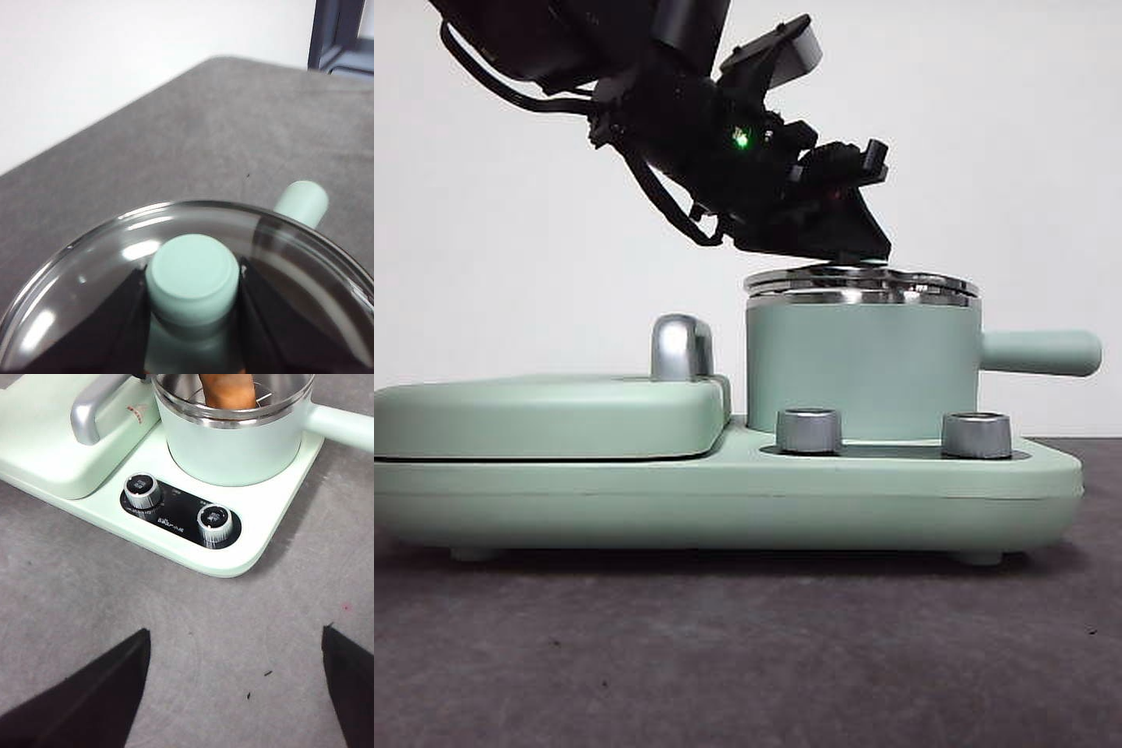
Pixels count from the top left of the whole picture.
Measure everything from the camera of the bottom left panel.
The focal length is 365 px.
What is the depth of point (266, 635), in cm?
36.5
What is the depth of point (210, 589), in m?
0.390
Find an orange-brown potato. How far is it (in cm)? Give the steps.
Pixel: (225, 385)
Edge pixels: (202, 383), (253, 383)
Apparent size = 253 - 202 = 51 px
Actual size ~ 5.0 cm
Depth = focal length * actual size / apparent size = 365 * 5.0 / 51 = 35.8 cm
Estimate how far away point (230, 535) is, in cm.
35.7
